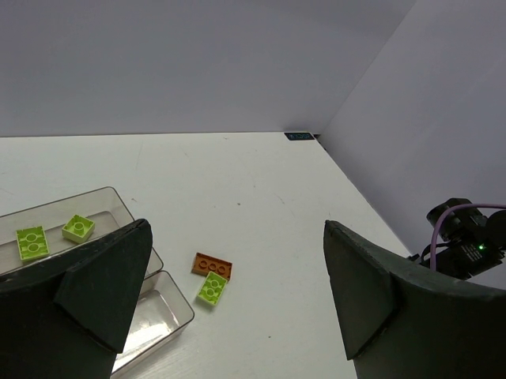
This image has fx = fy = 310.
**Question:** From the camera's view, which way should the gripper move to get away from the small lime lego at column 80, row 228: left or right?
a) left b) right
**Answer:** b) right

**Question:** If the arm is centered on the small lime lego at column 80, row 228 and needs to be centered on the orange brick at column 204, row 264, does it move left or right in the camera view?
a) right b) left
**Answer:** a) right

